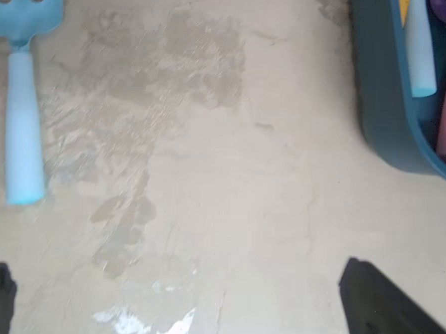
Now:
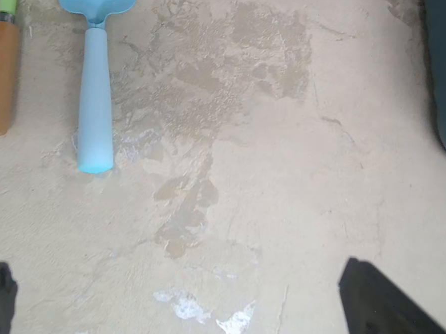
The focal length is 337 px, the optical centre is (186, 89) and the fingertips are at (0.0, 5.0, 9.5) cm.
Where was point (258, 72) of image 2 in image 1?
[192, 83]
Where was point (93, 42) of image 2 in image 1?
[16, 68]
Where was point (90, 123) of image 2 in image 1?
[18, 153]
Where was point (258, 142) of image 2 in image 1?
[193, 154]
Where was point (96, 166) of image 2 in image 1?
[25, 198]
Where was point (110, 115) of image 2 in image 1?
[39, 142]
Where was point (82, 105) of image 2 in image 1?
[8, 134]
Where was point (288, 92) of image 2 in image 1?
[223, 101]
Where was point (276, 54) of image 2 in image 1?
[210, 64]
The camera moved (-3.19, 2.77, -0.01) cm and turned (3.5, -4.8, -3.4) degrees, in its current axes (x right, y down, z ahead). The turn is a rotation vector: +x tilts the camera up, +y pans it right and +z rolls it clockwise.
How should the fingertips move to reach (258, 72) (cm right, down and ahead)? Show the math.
Match in image 1: (192, 83)
Lens distortion: small
With the camera's turn undone = (192, 83) rotated by (-3.5, 4.8, 3.4) degrees = (220, 105)
Disparity in x = 220 − 258 = -38 px
Pixels from centre = 220 − 186 = 34 px
Depth = (focal length × move right − pixels from centre × move ahead) ÷ disparity = (337 × (-3.19) − 34 × (-0.01)) ÷ (-38) = (-1075.03 − (-0.34)) ÷ (-38) = -1074.69 ÷ (-38) = 28.3 cm
Right of the camera = (x − centre x) × depth ÷ focal length = (258 − 186) × 28.3 ÷ 337 = 6.0 cm
Down from the camera = (y − centre y) × depth ÷ focal length = (72 − 89) × 28.3 ÷ 337 = -1.4 cm
Offset = (right, down, depth) − fingertips = (6.0, -1.4, 28.3) − (0.0, 5.0, 9.5) = (6.0, -6.4, 18.8) cm
Between the fingers? no
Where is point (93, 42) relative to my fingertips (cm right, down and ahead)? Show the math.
Match in image 1: (16, 68)
Lens distortion: small
With the camera's turn undone = (16, 68) rotated by (-3.5, 4.8, 3.4) degrees = (51, 80)
Disparity in x = 51 − 93 = -42 px
Pixels from centre = 51 − 186 = -135 px
Depth = (focal length × move right − pixels from centre × move ahead) ÷ disparity = (337 × (-3.19) − (-135) × (-0.01)) ÷ (-42) = (-1075.03 − 1.35) ÷ (-42) = -1076.38 ÷ (-42) = 25.6 cm
Right of the camera ≈ -7.1 cm
Down from the camera ≈ -3.4 cm
Offset = (right, down, depth) − fingertips = (-7.1, -3.4, 25.6) − (0.0, 5.0, 9.5) = (-7.1, -8.4, 16.1) cm
Between the fingers? no
